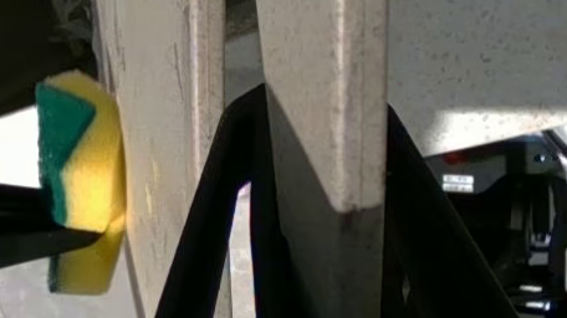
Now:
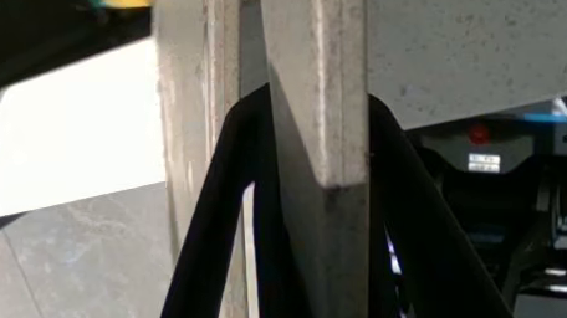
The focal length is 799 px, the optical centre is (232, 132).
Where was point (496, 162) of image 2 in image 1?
[470, 182]
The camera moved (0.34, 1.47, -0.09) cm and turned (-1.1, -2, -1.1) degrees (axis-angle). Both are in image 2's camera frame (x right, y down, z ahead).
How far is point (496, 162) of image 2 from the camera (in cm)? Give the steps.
Match in image 1: (470, 182)
Lens distortion: small
With the camera's turn undone = (470, 182) rotated by (1.1, 2, 1.1) degrees = (500, 172)
Parallax in y = 172 - 162 = 10 px
Pixels from centre = 172 - 132 = 40 px
Depth = (focal length * move down - pixels from centre * move ahead) / parallax = (799 * 1.47 - 40 * (-0.09)) / 10 = (1174.53 - (-3.6)) / 10 = 1178.13 / 10 = 117.8 cm
